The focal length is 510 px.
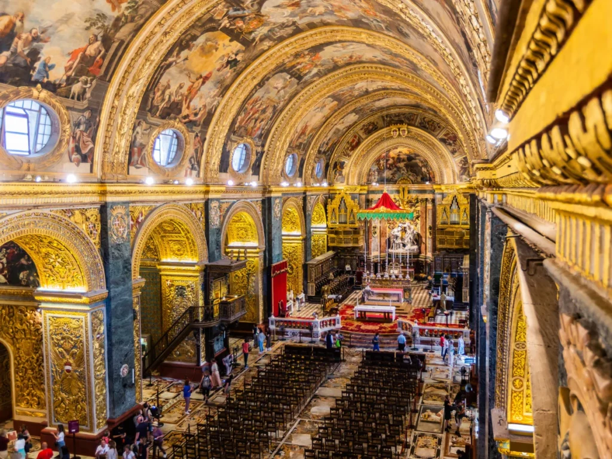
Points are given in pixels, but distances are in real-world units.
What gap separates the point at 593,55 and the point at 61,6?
41.5 feet

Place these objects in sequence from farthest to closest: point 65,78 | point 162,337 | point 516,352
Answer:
point 162,337 → point 65,78 → point 516,352

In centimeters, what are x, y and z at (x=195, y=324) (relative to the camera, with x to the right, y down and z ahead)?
(-416, 355, 1922)

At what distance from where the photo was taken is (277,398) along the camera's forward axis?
628 inches

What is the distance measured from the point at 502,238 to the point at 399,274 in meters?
26.6

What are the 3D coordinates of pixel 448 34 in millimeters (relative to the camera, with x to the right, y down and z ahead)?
(2526, -3447, 9086)

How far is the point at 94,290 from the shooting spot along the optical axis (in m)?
14.3

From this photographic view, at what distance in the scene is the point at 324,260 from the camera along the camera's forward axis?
3453cm

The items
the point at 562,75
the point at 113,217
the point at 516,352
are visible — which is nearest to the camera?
the point at 562,75

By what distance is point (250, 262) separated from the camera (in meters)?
25.5

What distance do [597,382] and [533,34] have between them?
1.03m

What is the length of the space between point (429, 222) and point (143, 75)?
91.7ft

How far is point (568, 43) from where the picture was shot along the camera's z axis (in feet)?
4.70

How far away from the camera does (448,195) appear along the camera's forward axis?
35312 mm

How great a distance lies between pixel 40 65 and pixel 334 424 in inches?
452

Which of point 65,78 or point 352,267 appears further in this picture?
point 352,267

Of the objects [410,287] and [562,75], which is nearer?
[562,75]

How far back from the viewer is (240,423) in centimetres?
1391

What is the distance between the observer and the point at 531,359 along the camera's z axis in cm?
260

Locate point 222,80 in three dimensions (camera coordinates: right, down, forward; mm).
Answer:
(-2996, -5321, 18297)

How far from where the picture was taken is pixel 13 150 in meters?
12.1

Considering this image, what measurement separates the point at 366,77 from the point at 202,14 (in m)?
11.9

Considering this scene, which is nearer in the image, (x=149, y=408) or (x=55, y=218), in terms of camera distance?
(x=55, y=218)
